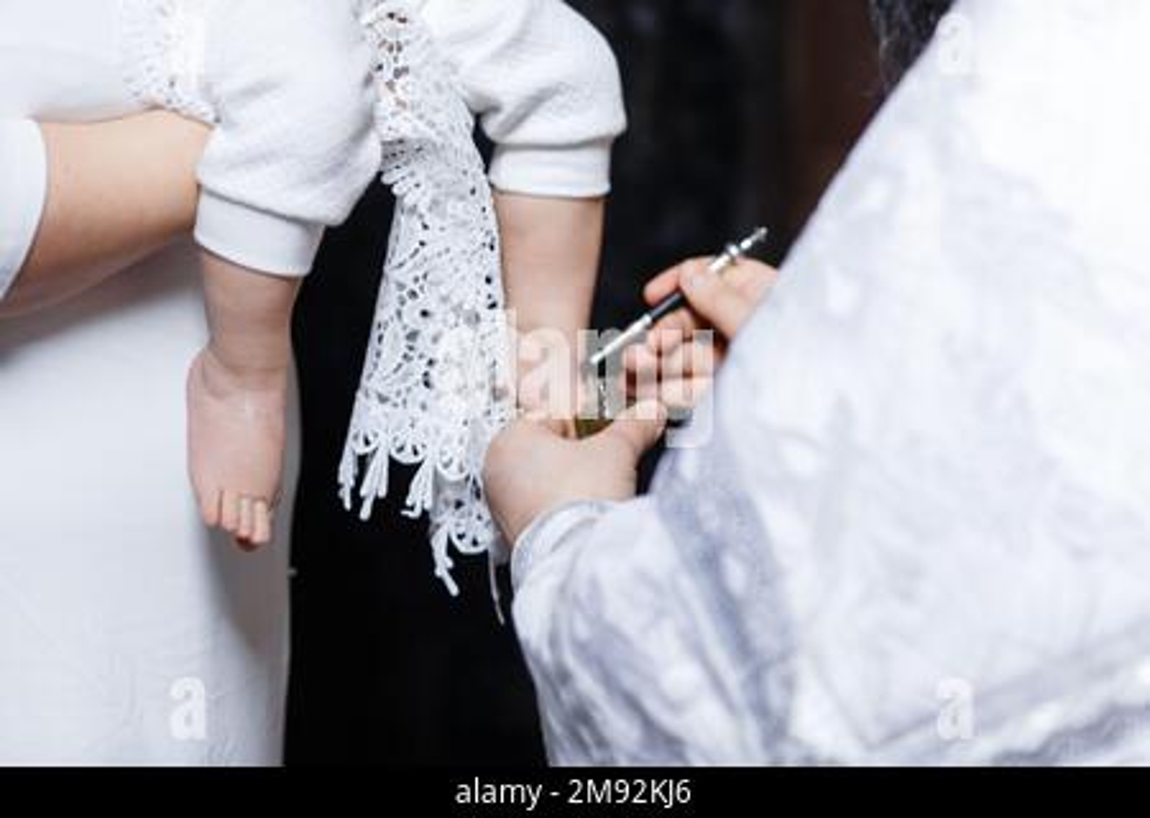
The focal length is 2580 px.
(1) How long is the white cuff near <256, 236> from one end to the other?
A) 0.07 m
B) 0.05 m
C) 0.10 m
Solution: A
